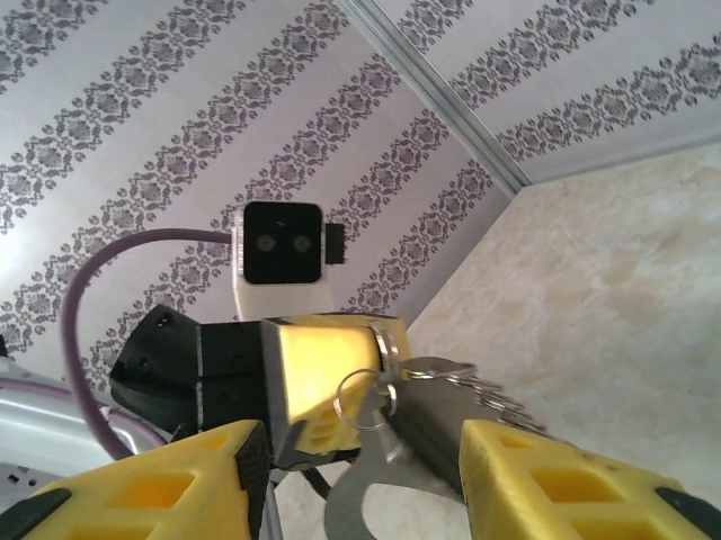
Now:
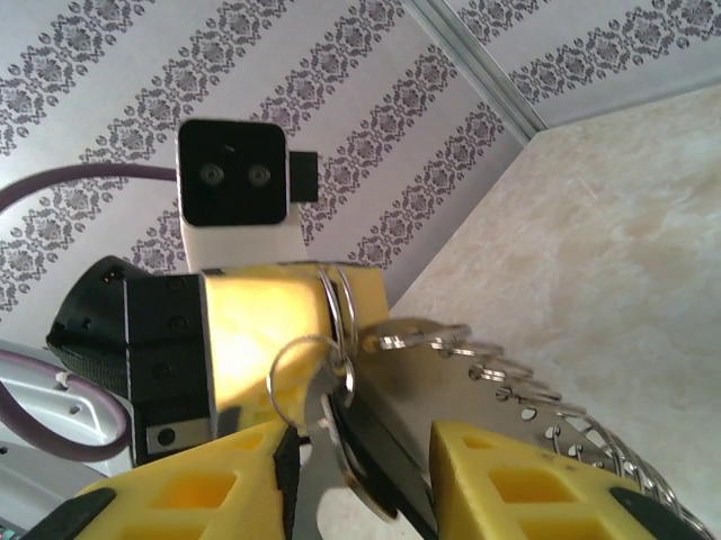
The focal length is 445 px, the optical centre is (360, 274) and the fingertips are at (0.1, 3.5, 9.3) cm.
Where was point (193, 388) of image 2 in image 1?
[250, 413]
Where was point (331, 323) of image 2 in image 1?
[380, 360]
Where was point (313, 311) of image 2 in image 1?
[365, 351]
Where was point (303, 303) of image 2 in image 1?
[358, 345]
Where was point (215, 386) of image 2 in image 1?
[289, 406]
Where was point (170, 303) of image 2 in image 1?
[233, 344]
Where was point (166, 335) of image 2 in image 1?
[229, 371]
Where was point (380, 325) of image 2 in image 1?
[412, 361]
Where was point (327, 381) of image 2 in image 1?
[375, 400]
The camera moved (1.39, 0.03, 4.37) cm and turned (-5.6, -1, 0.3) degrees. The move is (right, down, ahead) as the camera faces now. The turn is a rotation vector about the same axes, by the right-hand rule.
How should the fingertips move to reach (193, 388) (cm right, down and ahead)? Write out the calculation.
Same point in image 1: (250, 413)
Lens distortion: small
Corrected for the turn = (250, 413) rotated by (5.6, 1, -0.3) degrees = (261, 367)
Parallax in x = 261 - 193 = 68 px
Pixels from centre = 261 - 360 = -99 px
Depth = (focal length * move right - pixels from centre * move ahead) / parallax = (445 * 1.39 - (-99) * 4.37) / 68 = (618.55 - (-432.63)) / 68 = 1051.18 / 68 = 15.5 cm
Right of the camera = (x - centre x) * depth / focal length = (193 - 360) * 15.5 / 445 = -5.8 cm
Down from the camera = (y - centre y) * depth / focal length = (388 - 274) * 15.5 / 445 = 4.0 cm
Offset = (right, down, depth) - fingertips = (-5.8, 4.0, 15.5) - (0.1, 3.5, 9.3) = (-5.9, 0.5, 6.2) cm
Between the fingers? no
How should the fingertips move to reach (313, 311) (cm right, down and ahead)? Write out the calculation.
Same point in image 1: (365, 351)
Lens distortion: small
Corrected for the turn = (365, 351) rotated by (5.6, 1, -0.3) degrees = (373, 307)
Parallax in x = 373 - 313 = 60 px
Pixels from centre = 373 - 360 = 13 px
Depth = (focal length * move right - pixels from centre * move ahead) / parallax = (445 * 1.39 - 13 * 4.37) / 60 = (618.55 - 56.81) / 60 = 561.74 / 60 = 9.4 cm
Right of the camera = (x - centre x) * depth / focal length = (313 - 360) * 9.4 / 445 = -1.0 cm
Down from the camera = (y - centre y) * depth / focal length = (311 - 274) * 9.4 / 445 = 0.8 cm
Offset = (right, down, depth) - fingertips = (-1.0, 0.8, 9.4) - (0.1, 3.5, 9.3) = (-1.1, -2.7, 0.1) cm
Between the fingers? no
